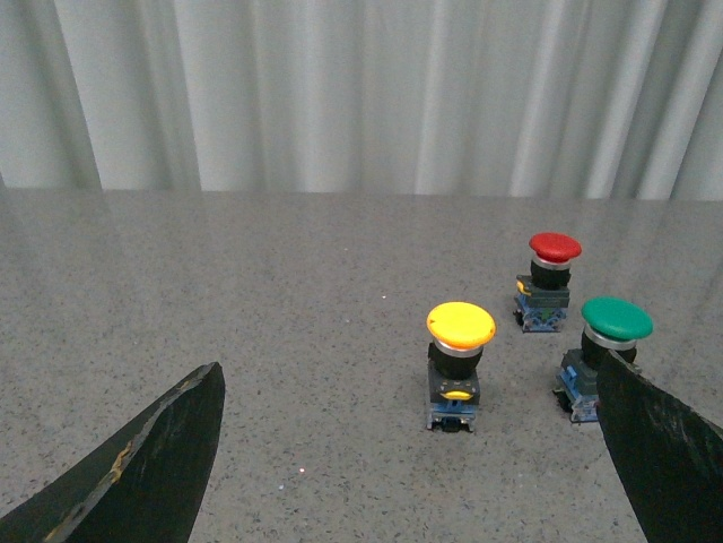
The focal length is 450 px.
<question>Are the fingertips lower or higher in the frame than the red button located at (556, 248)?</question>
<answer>In the frame, the fingertips appear lower than the red button located at (556, 248).</answer>
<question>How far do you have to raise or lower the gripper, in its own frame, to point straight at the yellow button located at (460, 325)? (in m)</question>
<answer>The up/down offset of the yellow button located at (460, 325) from the tool axis, in the end effector's frame, is 0.081 metres down.</answer>
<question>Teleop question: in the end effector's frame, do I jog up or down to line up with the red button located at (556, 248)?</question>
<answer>To aim directly at the red button located at (556, 248), the end effector must shift, in its own frame, down.</answer>
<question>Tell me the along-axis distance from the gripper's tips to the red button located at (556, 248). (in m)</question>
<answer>Around 0.227 metres to go.</answer>
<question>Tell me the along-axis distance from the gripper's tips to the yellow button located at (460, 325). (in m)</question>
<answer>Around 0.130 metres to go.</answer>
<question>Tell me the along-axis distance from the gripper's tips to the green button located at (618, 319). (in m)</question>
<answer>Around 0.138 metres to go.</answer>
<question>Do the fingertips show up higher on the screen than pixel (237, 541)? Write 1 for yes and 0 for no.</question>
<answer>1.</answer>
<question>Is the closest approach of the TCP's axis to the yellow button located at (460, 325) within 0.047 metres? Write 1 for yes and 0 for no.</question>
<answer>0</answer>
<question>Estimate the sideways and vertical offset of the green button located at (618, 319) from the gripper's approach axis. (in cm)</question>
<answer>The in-plane displacement from the gripper axis to the green button located at (618, 319) amounts to 14.3 centimetres right and 8.3 centimetres down.</answer>
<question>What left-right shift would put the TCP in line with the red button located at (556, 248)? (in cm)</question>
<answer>Roughly 13.9 centimetres right for the red button located at (556, 248).</answer>
